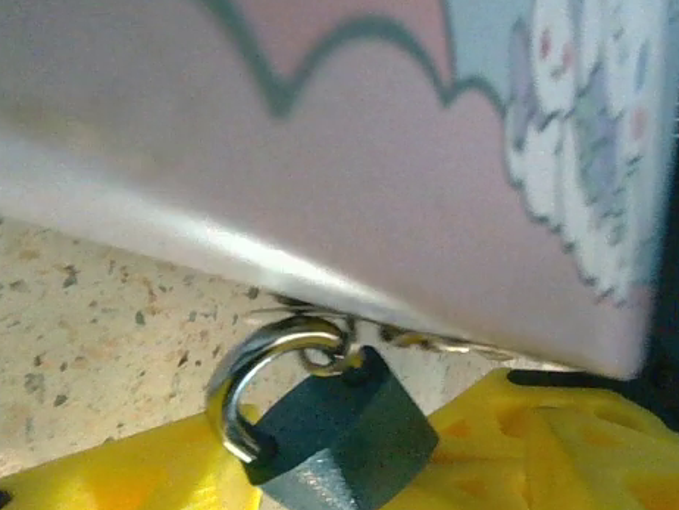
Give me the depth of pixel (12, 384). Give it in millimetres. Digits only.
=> 95
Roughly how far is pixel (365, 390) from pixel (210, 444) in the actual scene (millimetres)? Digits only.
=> 23
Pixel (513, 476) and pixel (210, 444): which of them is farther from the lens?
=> pixel (513, 476)
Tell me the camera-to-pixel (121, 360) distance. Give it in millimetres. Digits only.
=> 111
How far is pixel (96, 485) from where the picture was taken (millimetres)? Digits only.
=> 75
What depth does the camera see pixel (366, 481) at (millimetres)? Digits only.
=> 89
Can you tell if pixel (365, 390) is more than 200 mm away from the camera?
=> nope
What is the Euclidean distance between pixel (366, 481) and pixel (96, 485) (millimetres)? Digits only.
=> 38
